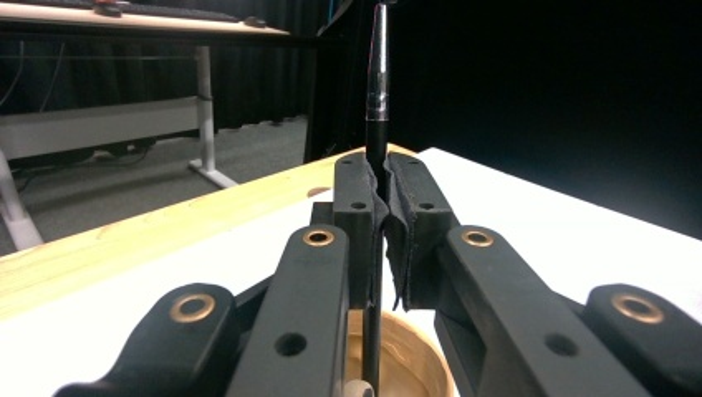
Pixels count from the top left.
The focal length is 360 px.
<question>whats closer to the camera the spot at (52, 129) or the spot at (391, 219)
Tell me briefly.</question>
<answer>It looks like the spot at (391, 219) is nearer.</answer>
<question>Give the depth of the pen located at (376, 91) relative to the camera. A rough figure will do. Tell me briefly.</question>
<answer>That's 11 centimetres.</answer>
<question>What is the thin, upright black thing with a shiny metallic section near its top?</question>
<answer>Probably a thin brush</answer>
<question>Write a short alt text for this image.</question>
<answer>Black robotic gripper fingers holding a slender upright rod above a round container on a white work surface.</answer>
<question>What depth would a depth sensor at the camera report for the cup located at (409, 351)? A rough figure will do. Tell me briefly.</question>
<answer>Around 15 centimetres.</answer>
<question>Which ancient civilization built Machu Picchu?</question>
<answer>The Inca</answer>
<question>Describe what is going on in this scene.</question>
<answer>A dark two-fingered gripper is holding a slim black stick upright over a round, tan container on a white surface with a wooden edge. In the background there is a desk with pale metal legs on a grey carpet, with black curtains behind it.</answer>
<question>Please compare the spot at (603, 252) and the spot at (181, 139) and say which is nearer to the camera. Tell me briefly.</question>
<answer>The closer one is the spot at (603, 252).</answer>
